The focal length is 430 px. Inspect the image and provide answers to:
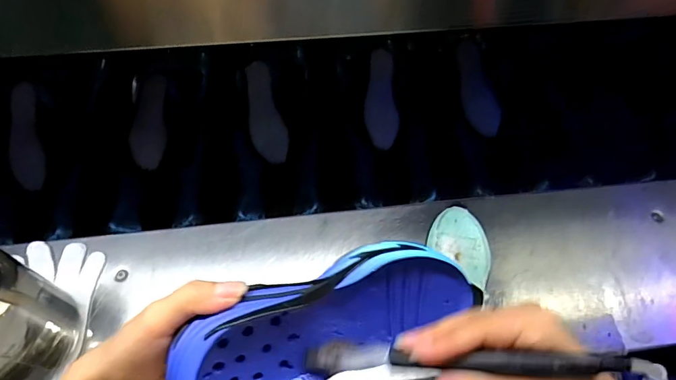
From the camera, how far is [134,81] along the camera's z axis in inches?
31.56

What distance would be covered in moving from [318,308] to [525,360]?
12.3 cm

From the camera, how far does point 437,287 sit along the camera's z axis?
327 millimetres

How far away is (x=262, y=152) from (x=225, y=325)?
20.50 inches

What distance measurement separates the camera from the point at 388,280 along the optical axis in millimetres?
302

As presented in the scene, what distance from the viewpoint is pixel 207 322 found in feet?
0.761

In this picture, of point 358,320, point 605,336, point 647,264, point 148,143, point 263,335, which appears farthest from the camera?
point 148,143

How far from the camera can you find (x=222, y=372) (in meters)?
0.245

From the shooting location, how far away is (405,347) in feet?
0.837

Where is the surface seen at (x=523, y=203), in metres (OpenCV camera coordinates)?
(0.272, 0.019, 0.626)

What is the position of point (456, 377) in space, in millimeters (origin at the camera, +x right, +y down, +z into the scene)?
(68, 108, 245)

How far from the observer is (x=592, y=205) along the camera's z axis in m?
0.630

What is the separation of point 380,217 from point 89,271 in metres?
0.404

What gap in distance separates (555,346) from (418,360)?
76 millimetres

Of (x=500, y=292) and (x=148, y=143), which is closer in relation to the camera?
(x=500, y=292)

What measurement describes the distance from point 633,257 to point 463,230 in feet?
0.818

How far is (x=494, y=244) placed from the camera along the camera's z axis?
608mm

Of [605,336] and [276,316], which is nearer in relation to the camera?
[276,316]

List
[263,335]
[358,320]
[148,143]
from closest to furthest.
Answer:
1. [263,335]
2. [358,320]
3. [148,143]

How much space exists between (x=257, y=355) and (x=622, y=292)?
0.543 meters

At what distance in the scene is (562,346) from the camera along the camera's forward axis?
0.235m

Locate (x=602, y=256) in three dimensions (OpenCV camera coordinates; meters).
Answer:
(0.374, 0.094, 0.603)
